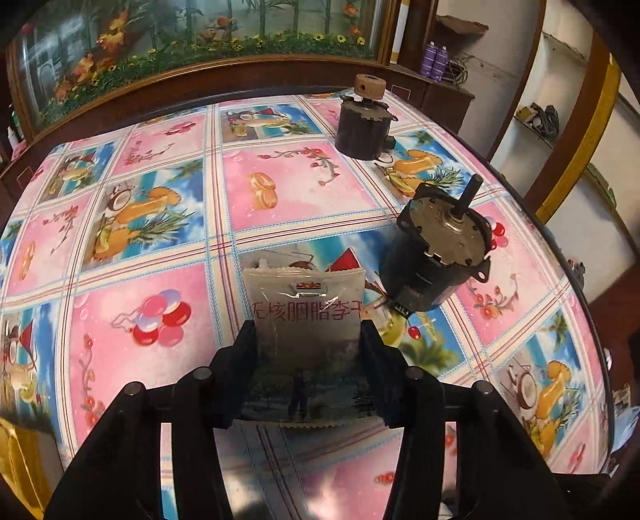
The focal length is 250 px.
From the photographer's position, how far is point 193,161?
23.7cm

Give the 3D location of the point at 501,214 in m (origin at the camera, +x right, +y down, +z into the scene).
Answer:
(0.218, -0.053, 0.210)

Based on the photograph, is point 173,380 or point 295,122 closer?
point 173,380

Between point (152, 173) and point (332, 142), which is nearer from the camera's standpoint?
point (152, 173)

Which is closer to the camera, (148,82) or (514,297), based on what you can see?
(514,297)

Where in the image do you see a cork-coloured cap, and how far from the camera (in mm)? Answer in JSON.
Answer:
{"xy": [369, 87], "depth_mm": 204}

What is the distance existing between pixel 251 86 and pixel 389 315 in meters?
1.10

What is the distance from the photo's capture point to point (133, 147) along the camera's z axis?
0.26 m

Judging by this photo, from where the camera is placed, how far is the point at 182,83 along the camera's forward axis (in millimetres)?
718

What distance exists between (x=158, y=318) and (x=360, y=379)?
0.418 ft

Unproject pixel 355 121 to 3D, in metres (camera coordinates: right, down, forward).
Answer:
(0.050, -0.146, 0.225)

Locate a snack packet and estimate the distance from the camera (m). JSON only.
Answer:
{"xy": [308, 320], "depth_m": 0.102}

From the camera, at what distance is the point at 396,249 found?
5.71 inches

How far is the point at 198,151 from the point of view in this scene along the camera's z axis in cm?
24.8

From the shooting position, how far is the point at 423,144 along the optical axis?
277 mm

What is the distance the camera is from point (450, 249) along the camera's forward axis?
0.388ft

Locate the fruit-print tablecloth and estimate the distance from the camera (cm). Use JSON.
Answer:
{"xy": [159, 320], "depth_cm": 13.7}

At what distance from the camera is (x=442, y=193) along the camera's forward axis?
0.465 ft

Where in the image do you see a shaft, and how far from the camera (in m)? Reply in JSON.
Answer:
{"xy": [468, 197], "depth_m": 0.114}

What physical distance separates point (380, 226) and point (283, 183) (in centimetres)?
9.6

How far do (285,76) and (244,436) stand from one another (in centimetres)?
117.9
